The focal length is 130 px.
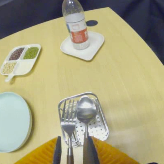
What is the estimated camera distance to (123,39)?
447mm

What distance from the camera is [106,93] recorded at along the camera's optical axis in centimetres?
33.5

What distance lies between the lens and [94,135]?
0.267 meters

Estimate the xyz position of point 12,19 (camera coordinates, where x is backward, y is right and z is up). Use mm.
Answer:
(-648, -435, 453)

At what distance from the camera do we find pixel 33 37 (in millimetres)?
562

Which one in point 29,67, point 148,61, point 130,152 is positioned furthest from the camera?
point 29,67

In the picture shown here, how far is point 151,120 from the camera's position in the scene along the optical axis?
0.269 metres

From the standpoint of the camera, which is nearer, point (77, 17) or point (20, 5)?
point (77, 17)

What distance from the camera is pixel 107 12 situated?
1.956 ft

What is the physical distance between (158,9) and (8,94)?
3.271ft

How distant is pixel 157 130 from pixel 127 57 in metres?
0.263

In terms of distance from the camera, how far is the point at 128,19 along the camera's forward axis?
0.810 m

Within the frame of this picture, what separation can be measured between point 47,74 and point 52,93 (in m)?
0.084

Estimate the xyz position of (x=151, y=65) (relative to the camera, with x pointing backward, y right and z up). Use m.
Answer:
(-0.361, 0.216, 0.058)

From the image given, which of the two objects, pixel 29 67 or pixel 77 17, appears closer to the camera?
pixel 77 17

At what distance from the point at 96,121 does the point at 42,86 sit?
20.0cm

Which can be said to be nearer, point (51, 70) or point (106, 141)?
point (106, 141)

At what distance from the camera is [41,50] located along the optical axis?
489 mm

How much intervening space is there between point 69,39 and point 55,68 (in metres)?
0.152

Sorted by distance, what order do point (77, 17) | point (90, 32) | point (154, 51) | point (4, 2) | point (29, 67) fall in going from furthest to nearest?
point (154, 51) > point (4, 2) > point (90, 32) > point (29, 67) > point (77, 17)

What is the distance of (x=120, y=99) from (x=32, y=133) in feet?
0.807

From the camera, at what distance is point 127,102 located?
1.015 ft

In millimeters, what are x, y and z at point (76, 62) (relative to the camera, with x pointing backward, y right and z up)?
(-418, -16, 71)
